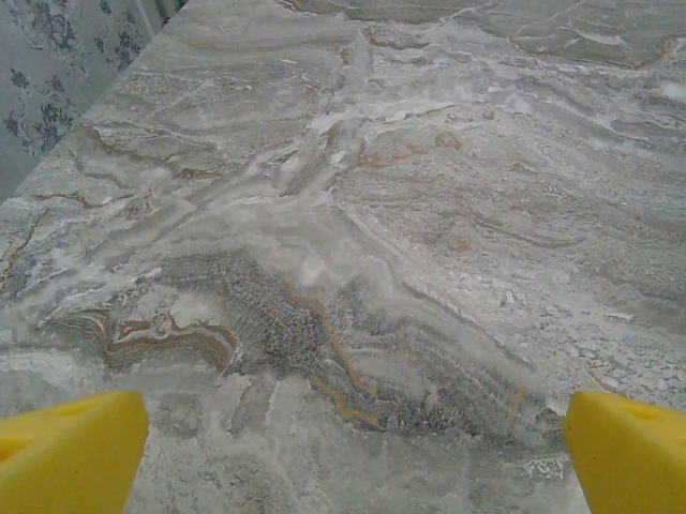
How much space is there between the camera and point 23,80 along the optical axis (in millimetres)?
289

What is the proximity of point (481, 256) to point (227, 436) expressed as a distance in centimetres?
12.4

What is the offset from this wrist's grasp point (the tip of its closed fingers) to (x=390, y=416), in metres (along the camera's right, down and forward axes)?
(0.013, 0.020, 0.052)

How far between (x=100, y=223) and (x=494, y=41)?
27.7 centimetres

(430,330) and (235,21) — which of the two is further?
(235,21)

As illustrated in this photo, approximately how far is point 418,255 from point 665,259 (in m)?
0.103

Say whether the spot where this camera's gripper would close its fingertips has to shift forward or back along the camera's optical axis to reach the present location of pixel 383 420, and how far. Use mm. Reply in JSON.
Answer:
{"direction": "forward", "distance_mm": 52}

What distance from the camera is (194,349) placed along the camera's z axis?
0.545 ft

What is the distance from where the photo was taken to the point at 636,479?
0.071 m

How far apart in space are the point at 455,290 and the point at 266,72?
21.0 cm

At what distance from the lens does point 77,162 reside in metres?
0.245

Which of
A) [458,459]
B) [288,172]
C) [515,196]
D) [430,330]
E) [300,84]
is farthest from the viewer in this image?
[300,84]

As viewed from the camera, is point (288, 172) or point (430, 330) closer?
point (430, 330)

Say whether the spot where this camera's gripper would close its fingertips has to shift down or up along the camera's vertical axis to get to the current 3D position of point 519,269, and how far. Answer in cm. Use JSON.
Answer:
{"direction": "up", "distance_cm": 3.0}

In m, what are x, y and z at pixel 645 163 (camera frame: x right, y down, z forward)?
(0.150, -0.048, 0.210)

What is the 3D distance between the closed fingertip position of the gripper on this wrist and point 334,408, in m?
0.059

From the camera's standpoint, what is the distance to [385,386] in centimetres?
15.2

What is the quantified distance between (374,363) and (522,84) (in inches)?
8.05

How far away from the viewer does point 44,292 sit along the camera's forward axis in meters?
0.189

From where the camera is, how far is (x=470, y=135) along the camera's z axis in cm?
23.3

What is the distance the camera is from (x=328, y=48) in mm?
304

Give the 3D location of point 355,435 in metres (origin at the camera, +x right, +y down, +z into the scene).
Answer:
(0.002, 0.060, 0.142)

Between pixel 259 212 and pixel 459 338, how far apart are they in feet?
0.369

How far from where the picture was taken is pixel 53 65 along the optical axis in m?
0.311

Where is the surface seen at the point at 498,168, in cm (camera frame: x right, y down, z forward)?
(7.7, -4.6, 21.5)

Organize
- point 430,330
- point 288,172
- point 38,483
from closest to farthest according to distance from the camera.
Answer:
point 38,483, point 430,330, point 288,172

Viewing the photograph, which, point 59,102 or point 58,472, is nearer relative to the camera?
point 58,472
